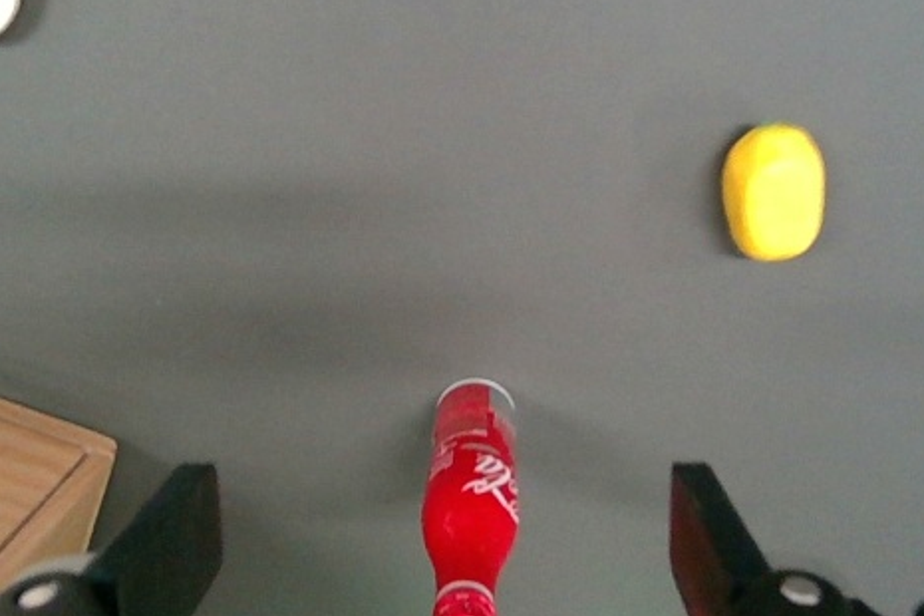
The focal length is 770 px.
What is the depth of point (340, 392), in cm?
50.9
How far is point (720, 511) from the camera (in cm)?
11.7
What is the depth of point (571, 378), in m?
0.51
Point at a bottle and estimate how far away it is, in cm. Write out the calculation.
Position in the image: (471, 511)
Endpoints: (422, 521), (519, 521)
Size in pixels = 519 - 422 = 97 px
Physical size ≈ 5.2 cm
Depth = focal length * physical size / size in pixels = 770 * 5.2 / 97 = 41.3 cm
